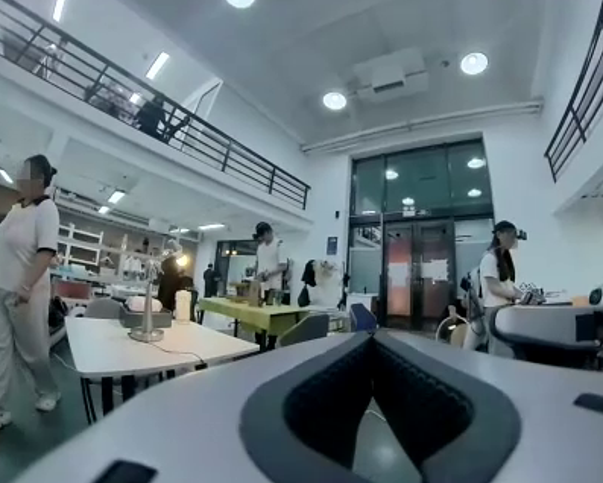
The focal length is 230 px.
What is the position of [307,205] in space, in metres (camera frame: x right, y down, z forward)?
(0.150, -0.983, 6.392)

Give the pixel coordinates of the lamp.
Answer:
[151, 296]

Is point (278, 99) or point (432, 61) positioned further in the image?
point (278, 99)

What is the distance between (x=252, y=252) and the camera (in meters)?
7.251

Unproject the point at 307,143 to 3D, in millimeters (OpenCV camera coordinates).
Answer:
(87, -2799, 6347)

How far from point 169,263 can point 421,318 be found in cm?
455.5

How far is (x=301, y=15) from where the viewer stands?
10.983 feet

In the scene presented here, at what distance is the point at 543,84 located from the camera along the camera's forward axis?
7.367 ft

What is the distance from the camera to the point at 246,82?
4.631 metres

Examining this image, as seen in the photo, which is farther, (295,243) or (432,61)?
(295,243)

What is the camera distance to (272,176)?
17.941ft

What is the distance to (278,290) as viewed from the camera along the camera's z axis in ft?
8.913

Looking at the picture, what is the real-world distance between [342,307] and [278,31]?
19.870 ft

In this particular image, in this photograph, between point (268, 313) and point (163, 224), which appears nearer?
point (268, 313)

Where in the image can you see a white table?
(132, 350)

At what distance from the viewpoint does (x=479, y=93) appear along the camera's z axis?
141.38 inches

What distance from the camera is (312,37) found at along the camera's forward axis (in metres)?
3.753

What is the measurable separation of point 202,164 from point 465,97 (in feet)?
19.038

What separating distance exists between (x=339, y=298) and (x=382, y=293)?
976 mm
